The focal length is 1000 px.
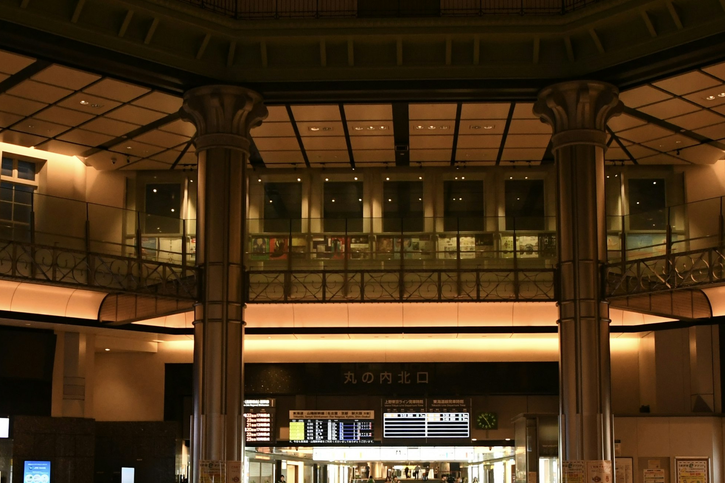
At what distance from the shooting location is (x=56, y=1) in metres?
22.9

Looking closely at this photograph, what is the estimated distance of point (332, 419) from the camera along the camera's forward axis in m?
31.1

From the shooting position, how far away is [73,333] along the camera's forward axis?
102ft

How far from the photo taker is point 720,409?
28.5 meters

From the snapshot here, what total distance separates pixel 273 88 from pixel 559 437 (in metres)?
11.4

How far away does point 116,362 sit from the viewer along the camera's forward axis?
33.1 meters

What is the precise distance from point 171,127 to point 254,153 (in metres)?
3.27

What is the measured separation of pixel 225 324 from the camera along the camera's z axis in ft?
81.0

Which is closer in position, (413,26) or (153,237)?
(413,26)

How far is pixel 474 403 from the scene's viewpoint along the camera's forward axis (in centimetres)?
3107

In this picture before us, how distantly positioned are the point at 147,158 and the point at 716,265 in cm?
1720

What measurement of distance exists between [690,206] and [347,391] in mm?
11714

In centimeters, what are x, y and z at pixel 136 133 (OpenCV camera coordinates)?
(-648, -305, 2925)

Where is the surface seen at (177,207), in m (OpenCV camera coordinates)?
(-5.92, -1.04, 32.40)

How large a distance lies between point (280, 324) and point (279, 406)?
3.04m

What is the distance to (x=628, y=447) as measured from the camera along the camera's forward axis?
26725 millimetres

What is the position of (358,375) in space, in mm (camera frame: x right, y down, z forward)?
(-139, 4238, 31487)

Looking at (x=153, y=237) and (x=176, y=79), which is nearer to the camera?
(x=176, y=79)

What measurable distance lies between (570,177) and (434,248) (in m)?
5.69

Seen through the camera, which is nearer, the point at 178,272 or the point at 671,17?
the point at 671,17

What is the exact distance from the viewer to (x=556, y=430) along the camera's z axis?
27038mm
